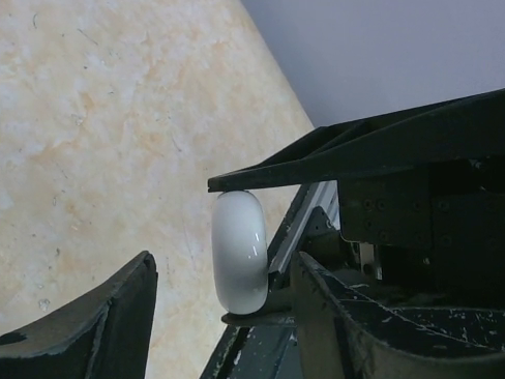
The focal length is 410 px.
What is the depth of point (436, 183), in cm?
17.1
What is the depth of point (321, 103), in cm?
78.7
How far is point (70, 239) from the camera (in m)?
0.341
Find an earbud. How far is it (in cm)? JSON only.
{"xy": [238, 216], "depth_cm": 14.5}
